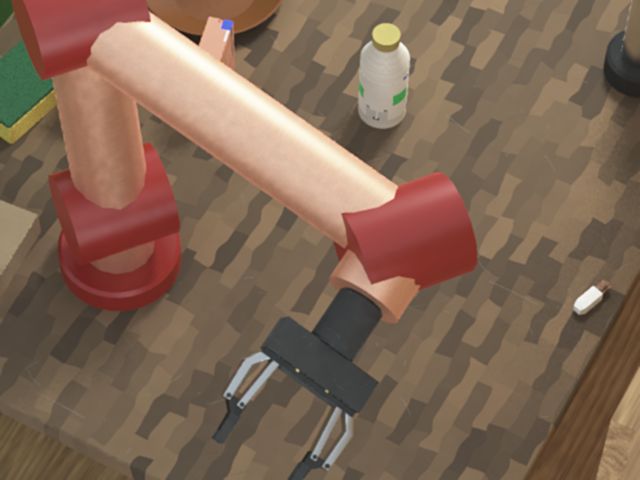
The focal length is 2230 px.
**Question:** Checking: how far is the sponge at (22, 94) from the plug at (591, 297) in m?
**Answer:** Measured in 3D, the distance from the sponge at (22, 94) to the plug at (591, 297) is 0.67 meters.

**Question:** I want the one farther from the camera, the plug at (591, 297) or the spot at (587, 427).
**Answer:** Between the plug at (591, 297) and the spot at (587, 427), the more distant from the lens is the spot at (587, 427).

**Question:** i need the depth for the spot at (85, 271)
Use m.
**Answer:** The spot at (85, 271) has a depth from the camera of 2.35 meters.

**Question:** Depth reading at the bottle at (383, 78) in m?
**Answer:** The z-distance from the camera to the bottle at (383, 78) is 2.42 meters.

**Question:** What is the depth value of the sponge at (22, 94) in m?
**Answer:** In this image, the depth of the sponge at (22, 94) is roughly 2.48 meters.

